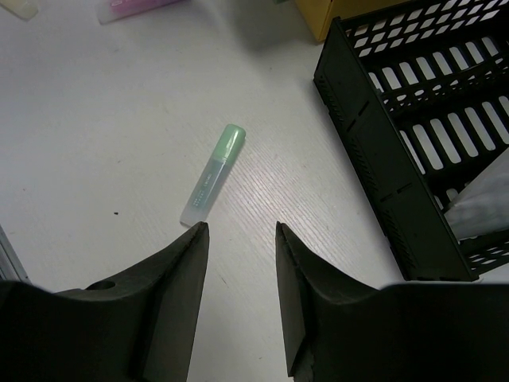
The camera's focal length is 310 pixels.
How big is the sideways gap from the hand to the pink marker at (122, 11), and which way, in centimeters?
16.0 centimetres to the left
How far forward must the end effector still travel before its fingertips come level with the green marker at (227, 150), in centimeters?
approx. 16.5 centimetres
I want to know how far the pink marker at (122, 11) is from the camera. I need it in centimeters.
approx. 38.3 centimetres
Estimate how far the green marker at (227, 150) sits to the left or right of the gripper tips. I need it in centimeters.
2.4 centimetres to the left
